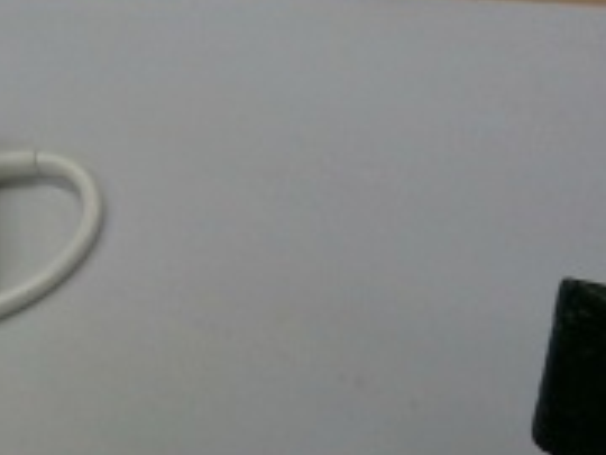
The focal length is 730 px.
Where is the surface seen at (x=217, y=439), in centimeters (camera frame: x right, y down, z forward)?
(-2.3, 5.6, 19.2)

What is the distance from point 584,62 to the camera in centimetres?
33.2

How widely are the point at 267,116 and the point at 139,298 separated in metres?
0.11

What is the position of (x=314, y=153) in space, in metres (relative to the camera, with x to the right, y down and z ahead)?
(0.003, -0.028, 0.288)

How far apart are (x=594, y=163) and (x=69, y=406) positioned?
0.644 ft

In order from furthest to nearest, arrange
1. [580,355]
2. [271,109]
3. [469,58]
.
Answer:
[469,58] → [271,109] → [580,355]

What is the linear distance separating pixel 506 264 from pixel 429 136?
0.231 feet

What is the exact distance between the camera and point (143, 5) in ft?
1.29

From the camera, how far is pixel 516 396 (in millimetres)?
206

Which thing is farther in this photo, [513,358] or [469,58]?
[469,58]

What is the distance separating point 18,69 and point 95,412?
21.4 cm

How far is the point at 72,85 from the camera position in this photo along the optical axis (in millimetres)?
332

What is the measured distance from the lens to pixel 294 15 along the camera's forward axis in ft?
1.23

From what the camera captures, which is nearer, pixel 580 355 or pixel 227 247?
pixel 580 355

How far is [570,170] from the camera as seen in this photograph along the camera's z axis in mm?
277

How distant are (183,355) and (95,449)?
0.04 metres

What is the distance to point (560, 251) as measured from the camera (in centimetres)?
24.8

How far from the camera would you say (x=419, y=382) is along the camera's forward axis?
0.682 feet

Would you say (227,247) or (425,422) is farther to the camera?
(227,247)

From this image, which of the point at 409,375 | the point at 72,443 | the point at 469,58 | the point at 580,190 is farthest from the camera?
the point at 469,58

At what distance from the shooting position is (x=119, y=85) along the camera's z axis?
330 millimetres

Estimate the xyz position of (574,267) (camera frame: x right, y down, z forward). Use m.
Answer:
(0.079, 0.013, 0.242)

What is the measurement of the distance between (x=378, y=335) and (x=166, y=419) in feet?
0.22
